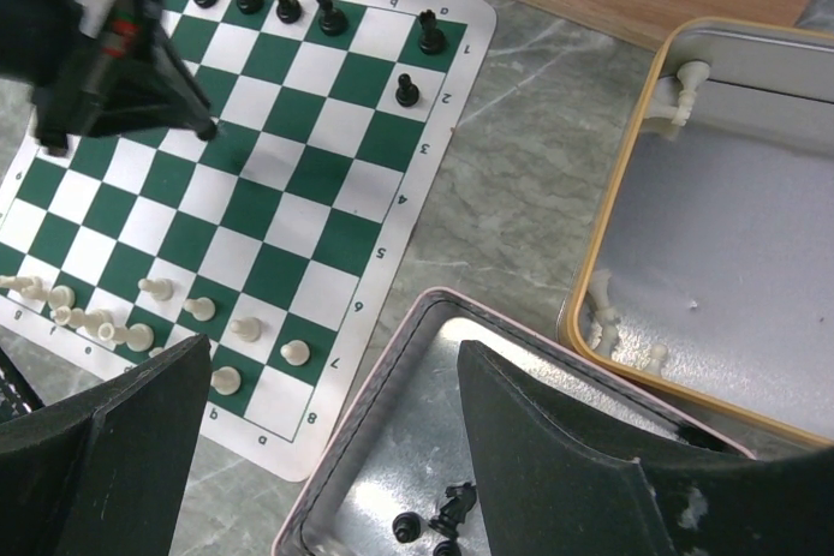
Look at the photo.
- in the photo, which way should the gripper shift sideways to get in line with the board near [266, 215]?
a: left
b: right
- a
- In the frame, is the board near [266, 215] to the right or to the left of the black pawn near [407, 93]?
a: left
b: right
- a
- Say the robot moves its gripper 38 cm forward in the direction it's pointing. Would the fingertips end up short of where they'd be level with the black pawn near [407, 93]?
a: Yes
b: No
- b
